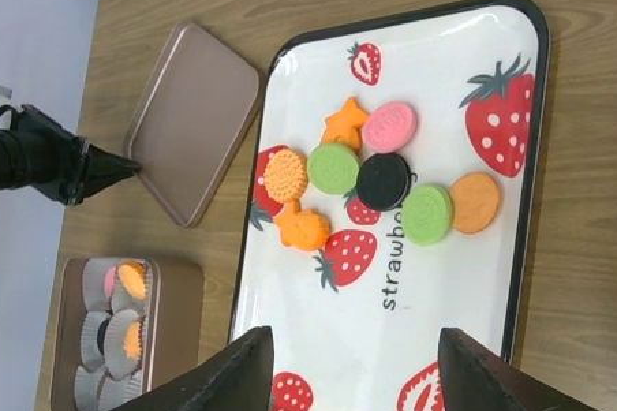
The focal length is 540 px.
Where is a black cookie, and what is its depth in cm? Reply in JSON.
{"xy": [385, 176], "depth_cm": 40.8}
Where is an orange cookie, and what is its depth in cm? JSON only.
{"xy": [477, 194], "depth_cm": 36.5}
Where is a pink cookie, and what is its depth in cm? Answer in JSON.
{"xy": [388, 129], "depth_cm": 40.8}
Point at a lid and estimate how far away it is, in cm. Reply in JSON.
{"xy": [194, 112], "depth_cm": 58.8}
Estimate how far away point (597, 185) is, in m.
0.328
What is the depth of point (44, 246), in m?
0.783
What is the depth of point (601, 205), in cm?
32.5
